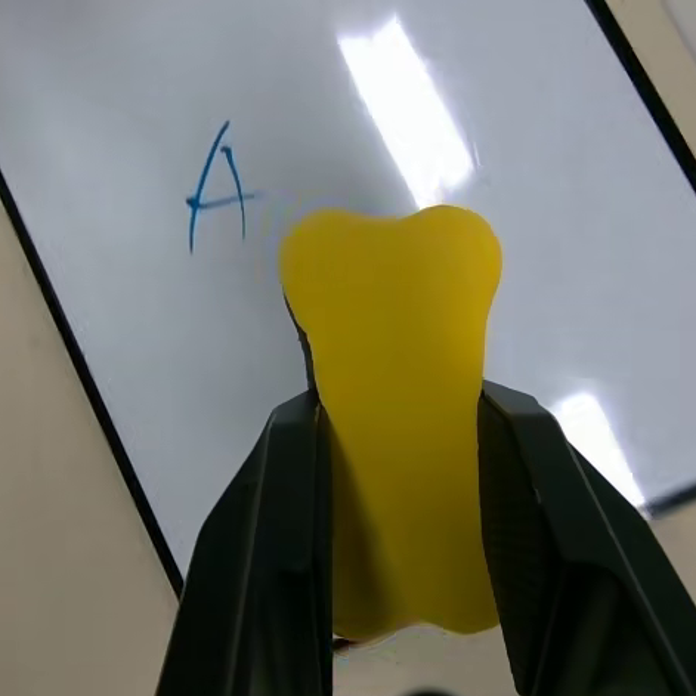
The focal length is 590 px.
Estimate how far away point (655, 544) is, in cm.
6.4
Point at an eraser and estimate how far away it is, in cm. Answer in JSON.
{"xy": [390, 281], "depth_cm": 9.0}
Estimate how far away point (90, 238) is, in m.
0.21
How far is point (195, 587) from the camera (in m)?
0.06
